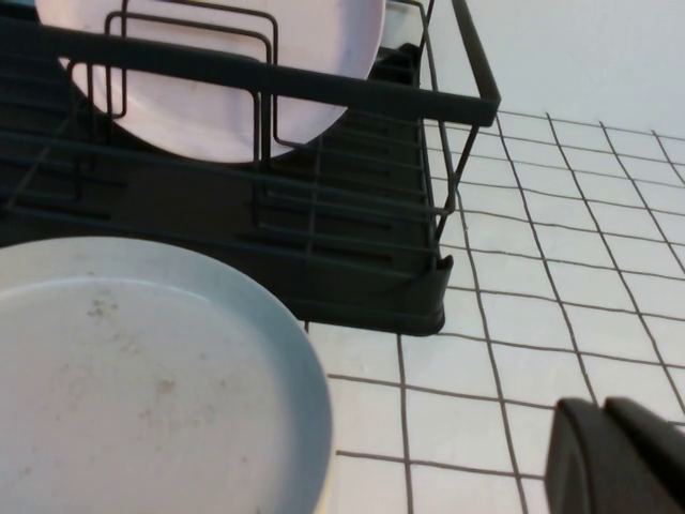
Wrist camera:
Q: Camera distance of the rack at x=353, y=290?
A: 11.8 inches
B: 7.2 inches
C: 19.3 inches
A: A
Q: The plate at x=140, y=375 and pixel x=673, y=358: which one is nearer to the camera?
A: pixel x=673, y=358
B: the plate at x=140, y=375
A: B
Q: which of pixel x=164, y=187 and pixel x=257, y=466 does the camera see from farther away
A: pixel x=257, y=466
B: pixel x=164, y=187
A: B
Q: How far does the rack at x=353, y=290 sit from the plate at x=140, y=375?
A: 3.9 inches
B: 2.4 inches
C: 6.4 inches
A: A
